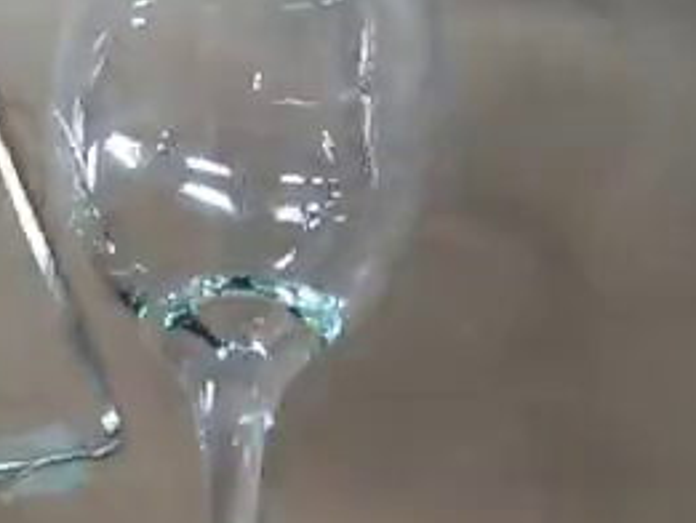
The picture puts the spot at (x=625, y=500) at a depth of 0.337 meters.
The distance of the spot at (x=625, y=500) from the spot at (x=20, y=436) is about 0.273 meters.
The spot at (x=412, y=513) and the spot at (x=49, y=145) sit about 0.201 meters from each other.
Taking depth into account, the spot at (x=473, y=65) and the spot at (x=497, y=105) are 0.014 meters apart.
